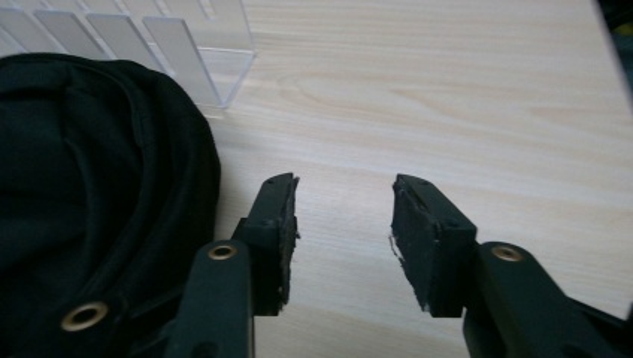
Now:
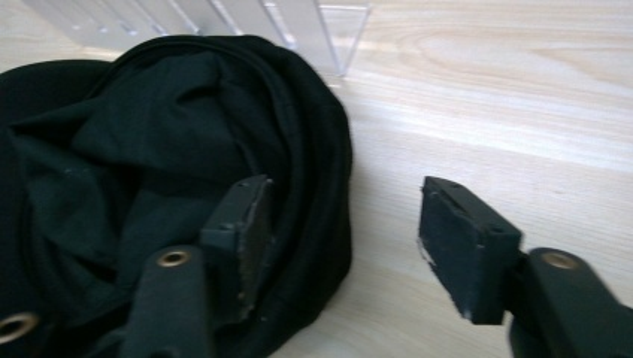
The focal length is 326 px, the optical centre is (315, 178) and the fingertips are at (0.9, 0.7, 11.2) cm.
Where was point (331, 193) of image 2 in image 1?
[180, 198]
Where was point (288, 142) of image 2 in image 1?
[143, 153]
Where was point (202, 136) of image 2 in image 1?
[22, 135]
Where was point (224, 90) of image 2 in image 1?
[71, 96]
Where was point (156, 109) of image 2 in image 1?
out of view
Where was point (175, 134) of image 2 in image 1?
out of view
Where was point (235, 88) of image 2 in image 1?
[84, 96]
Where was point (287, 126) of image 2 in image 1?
[142, 137]
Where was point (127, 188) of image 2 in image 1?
out of view
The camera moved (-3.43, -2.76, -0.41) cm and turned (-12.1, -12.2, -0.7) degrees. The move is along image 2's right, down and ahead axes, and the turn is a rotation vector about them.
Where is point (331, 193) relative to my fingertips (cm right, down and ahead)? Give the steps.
Same point in image 1: (180, 198)
Lens distortion: small
Corrected for the turn = (180, 198) rotated by (12.1, 12.2, 0.7) degrees = (255, 128)
Shift in x = 255 - 331 = -76 px
Pixels from centre = 255 - 315 = -60 px
Depth = (focal length × move right - pixels from centre × move ahead) / shift = (326 × (-3.43) - (-60) × (-0.41)) / (-76) = (-1118.18 - 24.6) / (-76) = -1142.78 / (-76) = 15.0 cm
Right of the camera = (x - centre x) × depth / focal length = (331 - 315) × 15.0 / 326 = 0.7 cm
Down from the camera = (y - centre y) × depth / focal length = (193 - 178) × 15.0 / 326 = 0.7 cm
From the fingertips = (right, down, depth) - fingertips = (0.7, 0.7, 15.0) - (0.9, 0.7, 11.2) = (-0.2, 0.0, 3.8) cm
Between the fingers? no
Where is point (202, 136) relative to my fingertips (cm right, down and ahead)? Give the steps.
Same point in image 1: (22, 135)
Lens distortion: small
Corrected for the turn = (22, 135) rotated by (12.1, 12.2, 0.7) degrees = (119, 71)
Shift in x = 119 - 202 = -83 px
Pixels from centre = 119 - 315 = -196 px
Depth = (focal length × move right - pixels from centre × move ahead) / shift = (326 × (-3.43) - (-196) × (-0.41)) / (-83) = (-1118.18 - 80.36) / (-83) = -1198.54 / (-83) = 14.4 cm
Right of the camera = (x - centre x) × depth / focal length = (202 - 315) × 14.4 / 326 = -5.0 cm
Down from the camera = (y - centre y) × depth / focal length = (136 - 178) × 14.4 / 326 = -1.9 cm
From the fingertips = (right, down, depth) - fingertips = (-5.0, -1.9, 14.4) - (0.9, 0.7, 11.2) = (-5.9, -2.6, 3.2) cm
Between the fingers? no
